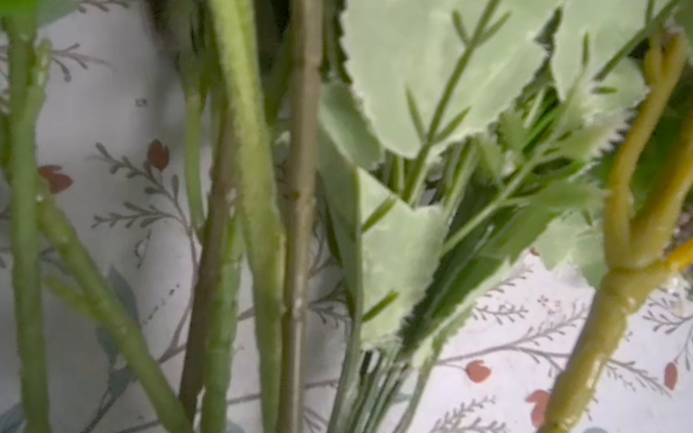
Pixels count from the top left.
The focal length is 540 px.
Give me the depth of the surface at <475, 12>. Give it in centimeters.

Approximately 9.7 cm

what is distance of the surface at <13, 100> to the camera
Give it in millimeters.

Approximately 95 mm

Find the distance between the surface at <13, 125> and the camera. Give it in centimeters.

Approximately 9.5 cm

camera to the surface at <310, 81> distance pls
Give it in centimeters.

Approximately 8.7 cm

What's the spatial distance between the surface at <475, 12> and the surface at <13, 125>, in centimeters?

Approximately 8.6 cm

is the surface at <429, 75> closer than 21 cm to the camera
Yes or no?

Yes

